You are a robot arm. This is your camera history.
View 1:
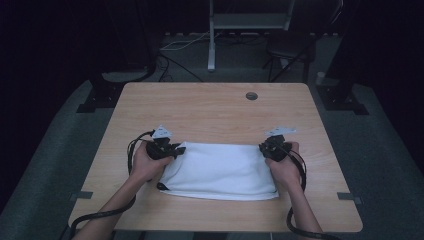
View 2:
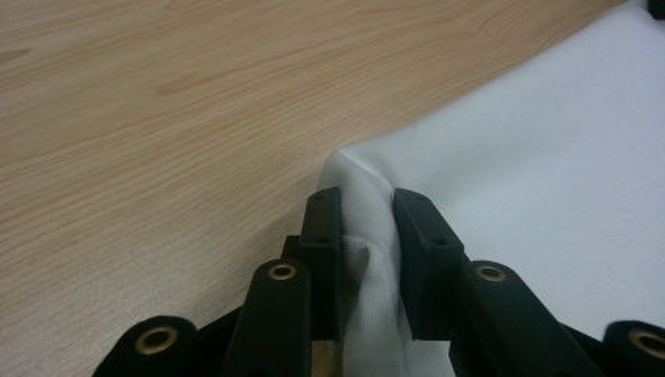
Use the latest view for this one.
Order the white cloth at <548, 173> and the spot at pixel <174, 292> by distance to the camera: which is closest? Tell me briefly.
It looks like the spot at pixel <174, 292> is nearer.
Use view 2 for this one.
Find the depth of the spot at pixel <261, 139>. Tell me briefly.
Around 0.138 m.
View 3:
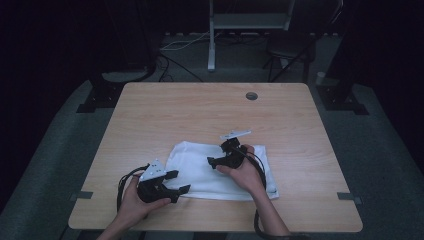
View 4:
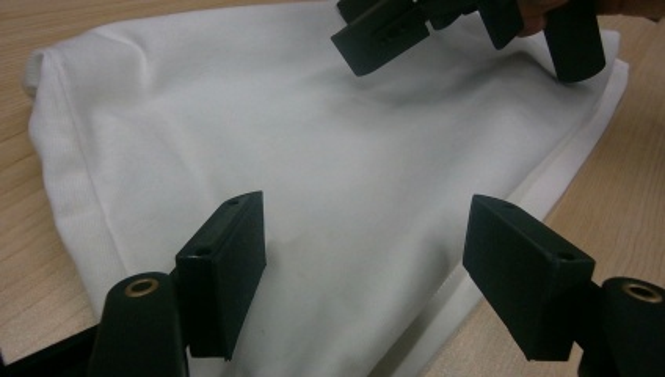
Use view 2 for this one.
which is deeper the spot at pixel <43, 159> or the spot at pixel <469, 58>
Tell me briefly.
The spot at pixel <469, 58> is the more distant one.
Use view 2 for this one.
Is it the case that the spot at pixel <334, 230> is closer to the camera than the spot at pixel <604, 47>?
Yes
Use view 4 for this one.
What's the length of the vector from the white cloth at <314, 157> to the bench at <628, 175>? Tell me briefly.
Somewhere around 0.170 m.
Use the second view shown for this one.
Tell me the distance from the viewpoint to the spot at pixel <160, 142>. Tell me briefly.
Around 0.133 m.
